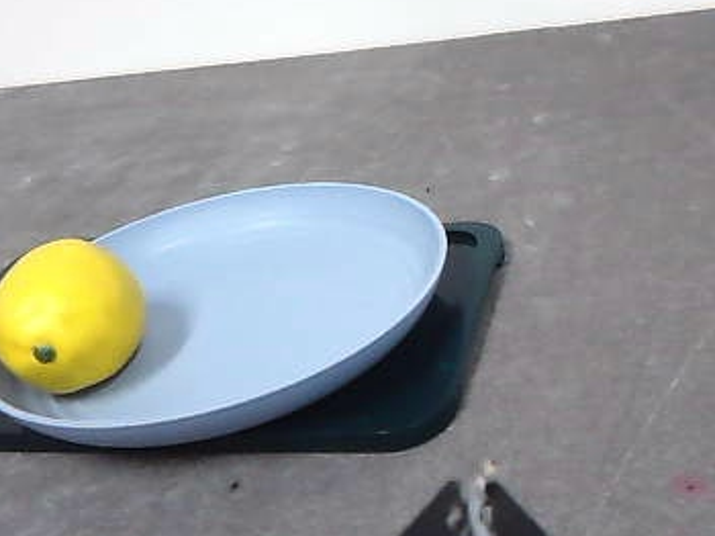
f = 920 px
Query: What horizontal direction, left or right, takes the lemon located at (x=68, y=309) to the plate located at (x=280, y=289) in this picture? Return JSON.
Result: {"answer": "right"}
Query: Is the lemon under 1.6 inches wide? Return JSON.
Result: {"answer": false}
